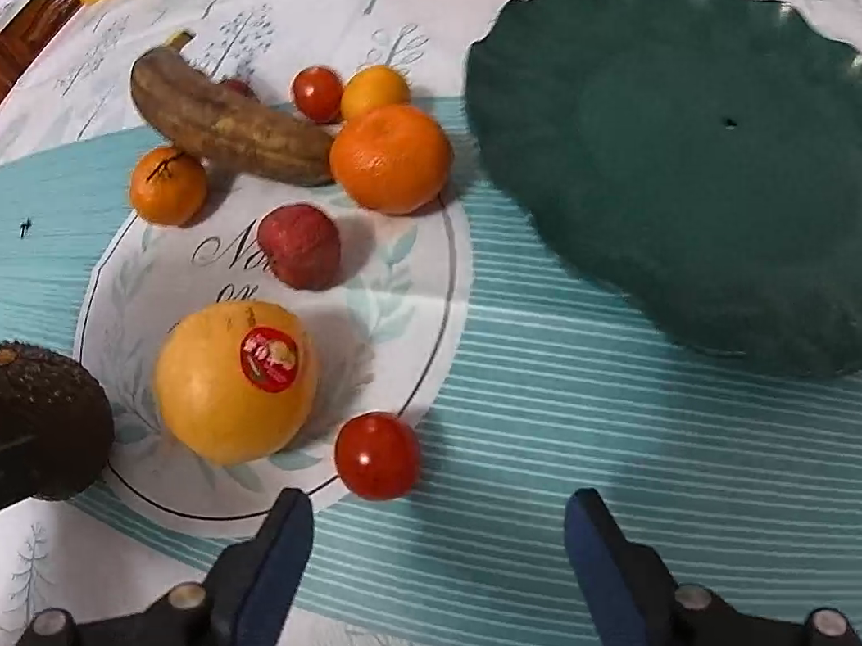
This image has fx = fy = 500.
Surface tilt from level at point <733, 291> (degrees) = 23
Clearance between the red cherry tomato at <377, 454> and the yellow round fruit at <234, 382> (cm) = 1.2
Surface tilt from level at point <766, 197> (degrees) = 1
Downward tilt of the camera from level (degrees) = 64
